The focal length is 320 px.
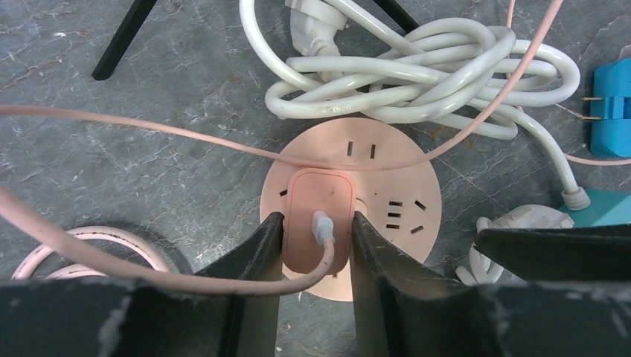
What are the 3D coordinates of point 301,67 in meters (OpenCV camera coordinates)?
(-0.009, -0.056, 0.159)

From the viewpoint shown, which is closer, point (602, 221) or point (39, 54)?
point (39, 54)

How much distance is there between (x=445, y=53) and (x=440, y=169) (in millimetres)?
78

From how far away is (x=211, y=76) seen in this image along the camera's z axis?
187 mm

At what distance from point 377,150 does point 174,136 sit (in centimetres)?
11.6

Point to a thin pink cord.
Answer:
(329, 256)

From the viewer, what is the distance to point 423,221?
0.18 m

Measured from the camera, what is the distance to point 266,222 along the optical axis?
0.13 m

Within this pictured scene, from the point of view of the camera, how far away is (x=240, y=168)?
19.2cm

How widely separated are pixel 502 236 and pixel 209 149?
166 mm

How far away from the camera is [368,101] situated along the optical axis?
146 millimetres

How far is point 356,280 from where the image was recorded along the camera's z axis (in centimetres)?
12.4

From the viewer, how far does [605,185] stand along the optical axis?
8.98 inches

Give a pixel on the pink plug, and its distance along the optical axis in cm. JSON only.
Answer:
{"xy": [316, 195], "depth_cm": 12.8}

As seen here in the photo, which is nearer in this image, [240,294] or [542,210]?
[240,294]

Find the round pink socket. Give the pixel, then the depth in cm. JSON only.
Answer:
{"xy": [389, 157], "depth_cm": 17.4}

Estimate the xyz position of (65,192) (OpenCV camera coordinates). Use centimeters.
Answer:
(-14.4, 0.7, 18.0)

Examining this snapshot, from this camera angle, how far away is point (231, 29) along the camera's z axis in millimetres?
187

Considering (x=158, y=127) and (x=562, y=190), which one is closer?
(x=158, y=127)

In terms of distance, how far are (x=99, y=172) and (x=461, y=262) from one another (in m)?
0.23
